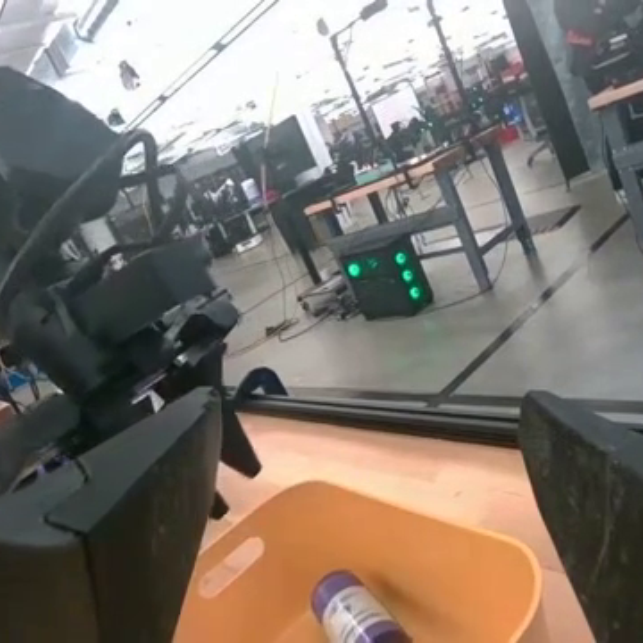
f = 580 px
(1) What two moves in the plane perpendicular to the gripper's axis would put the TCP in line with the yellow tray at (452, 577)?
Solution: 57 mm to the right, then 175 mm down
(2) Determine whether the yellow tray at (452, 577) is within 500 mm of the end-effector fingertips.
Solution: Yes
